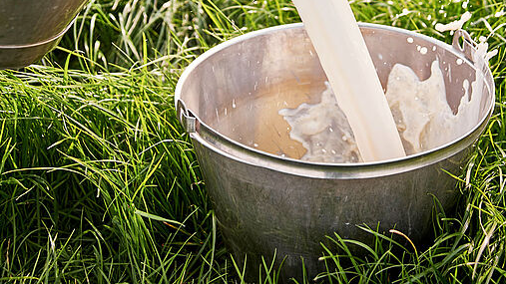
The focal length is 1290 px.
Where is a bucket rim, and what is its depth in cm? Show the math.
Position in the image: (324, 168)
Edge pixels: (178, 115), (483, 130)
Apparent size = √((483 − 178)² + (130 − 115)²) = 305 px
Real size ≈ 28.6 cm
Distance from the camera = focal length × real size ÷ apparent size = 1290 × 28.6 ÷ 305 = 121.0 cm
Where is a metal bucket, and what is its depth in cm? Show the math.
Position in the image: (297, 185)
Edge pixels: (196, 149), (477, 138)
Apparent size = √((477 − 196)² + (149 − 138)²) = 281 px
Real size ≈ 27.4 cm
Distance from the camera = focal length × real size ÷ apparent size = 1290 × 27.4 ÷ 281 = 125.8 cm
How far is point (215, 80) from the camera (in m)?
1.420
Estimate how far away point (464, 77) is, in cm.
138.6
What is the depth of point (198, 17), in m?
1.731
